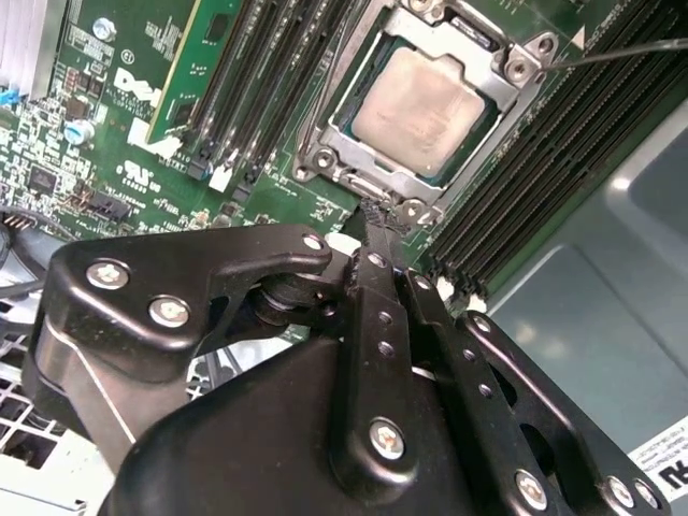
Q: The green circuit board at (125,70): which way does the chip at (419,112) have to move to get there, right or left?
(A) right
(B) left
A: (B) left
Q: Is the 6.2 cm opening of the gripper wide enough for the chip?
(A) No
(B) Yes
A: (B) Yes
